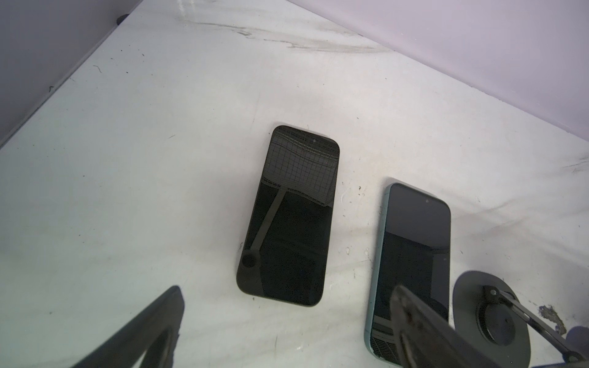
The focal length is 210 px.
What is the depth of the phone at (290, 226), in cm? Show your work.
Real size ≈ 14.8 cm
Edges: (276, 299), (309, 133)
Apparent size = √((309 - 276)² + (299 - 133)²) = 169 px
Distance = focal length × real size / apparent size = 210 × 14.8 / 169 = 18.4 cm
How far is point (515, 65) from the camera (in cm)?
30.4
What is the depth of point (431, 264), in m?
0.20
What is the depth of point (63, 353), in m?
0.13
